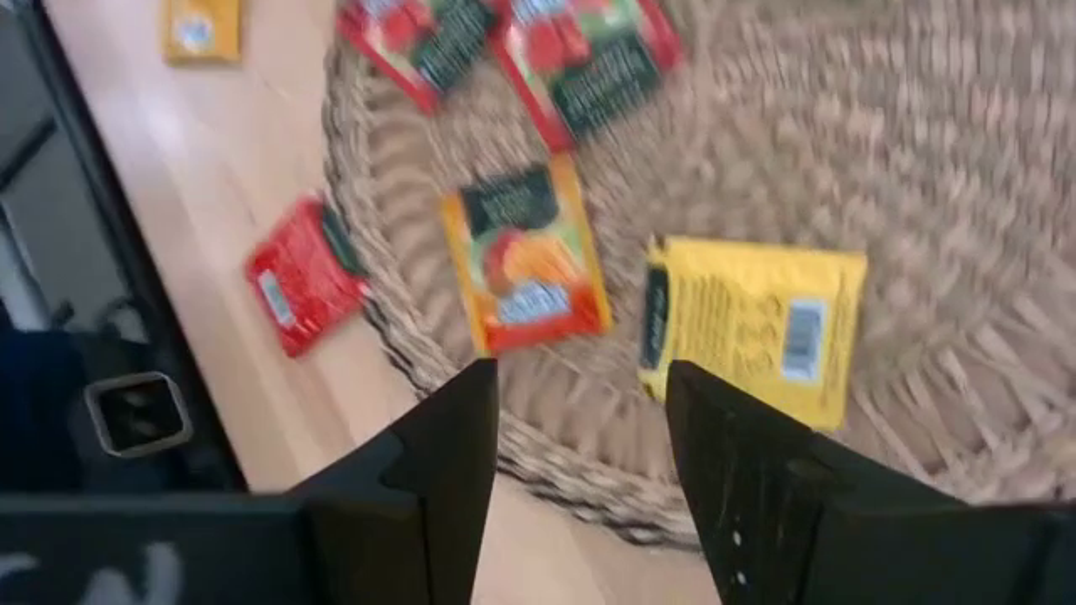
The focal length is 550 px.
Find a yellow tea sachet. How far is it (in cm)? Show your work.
Position in the image: (752, 303)
Edges: (644, 321), (853, 342)
Size in pixels = √((853 - 644)² + (342 - 321)²) = 210 px
True size ≈ 7.4 cm
Distance from the camera = focal length × true size / size in pixels = 550 × 7.4 / 210 = 19.4 cm
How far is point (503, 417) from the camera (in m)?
0.246
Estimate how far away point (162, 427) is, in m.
0.314
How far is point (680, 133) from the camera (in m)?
0.214
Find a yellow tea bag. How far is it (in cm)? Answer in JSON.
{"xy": [199, 32], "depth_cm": 31.6}
